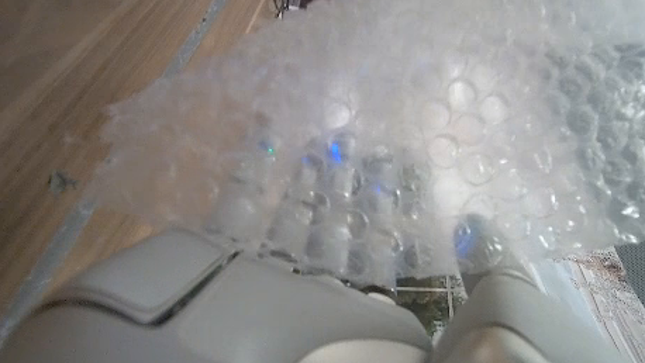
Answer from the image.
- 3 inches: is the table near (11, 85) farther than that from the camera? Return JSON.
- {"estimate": true}
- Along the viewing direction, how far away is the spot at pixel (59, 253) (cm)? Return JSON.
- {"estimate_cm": 21.4}
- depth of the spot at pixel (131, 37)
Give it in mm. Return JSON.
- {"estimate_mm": 259}
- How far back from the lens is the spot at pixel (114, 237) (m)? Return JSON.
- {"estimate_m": 0.272}
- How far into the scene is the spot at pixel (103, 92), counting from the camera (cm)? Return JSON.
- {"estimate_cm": 23.4}
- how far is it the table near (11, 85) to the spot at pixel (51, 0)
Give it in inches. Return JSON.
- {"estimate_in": 1.9}
